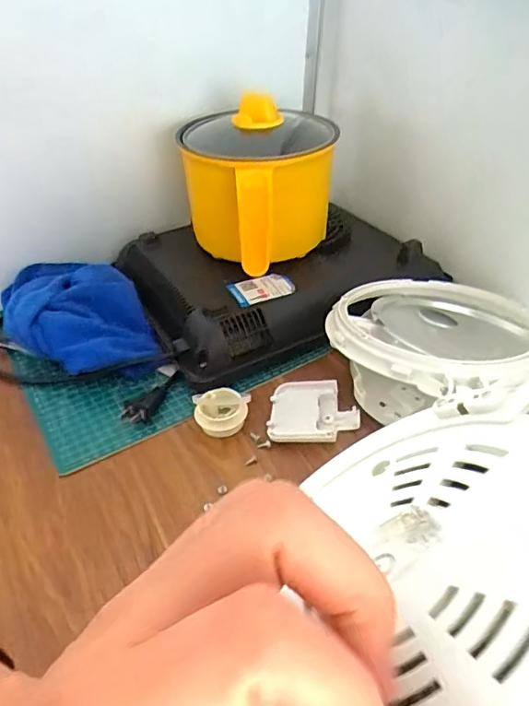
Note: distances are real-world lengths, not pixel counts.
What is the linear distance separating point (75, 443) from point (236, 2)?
42.3cm

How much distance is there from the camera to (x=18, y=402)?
21.25 inches

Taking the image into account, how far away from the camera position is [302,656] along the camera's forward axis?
10.0 cm

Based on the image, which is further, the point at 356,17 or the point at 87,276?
the point at 356,17

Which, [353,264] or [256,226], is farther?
[353,264]

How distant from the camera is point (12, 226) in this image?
2.667 feet

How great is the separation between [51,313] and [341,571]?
0.494 m

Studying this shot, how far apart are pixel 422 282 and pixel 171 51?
0.329 m

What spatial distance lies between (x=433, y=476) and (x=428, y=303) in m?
0.397

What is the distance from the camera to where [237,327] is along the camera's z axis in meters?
0.541

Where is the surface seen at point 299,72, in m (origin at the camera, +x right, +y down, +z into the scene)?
(0.043, -0.348, 0.661)

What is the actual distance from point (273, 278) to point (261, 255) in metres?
0.043

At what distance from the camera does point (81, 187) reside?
0.688 m

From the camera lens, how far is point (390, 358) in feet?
1.406

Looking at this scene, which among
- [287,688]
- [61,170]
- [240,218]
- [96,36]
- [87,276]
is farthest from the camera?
[61,170]

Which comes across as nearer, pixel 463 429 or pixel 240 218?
pixel 463 429

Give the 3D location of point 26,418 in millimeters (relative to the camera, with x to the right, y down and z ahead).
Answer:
(-231, 64, 517)

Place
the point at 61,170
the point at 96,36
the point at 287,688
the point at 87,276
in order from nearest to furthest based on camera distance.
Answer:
the point at 287,688 < the point at 96,36 < the point at 87,276 < the point at 61,170

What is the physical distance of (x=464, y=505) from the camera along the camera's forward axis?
17.5 cm

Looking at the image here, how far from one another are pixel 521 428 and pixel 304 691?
4.99 inches

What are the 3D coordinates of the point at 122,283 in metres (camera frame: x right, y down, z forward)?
(-0.154, -0.075, 0.575)

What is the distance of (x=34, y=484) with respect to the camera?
1.499ft

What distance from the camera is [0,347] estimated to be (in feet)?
1.962
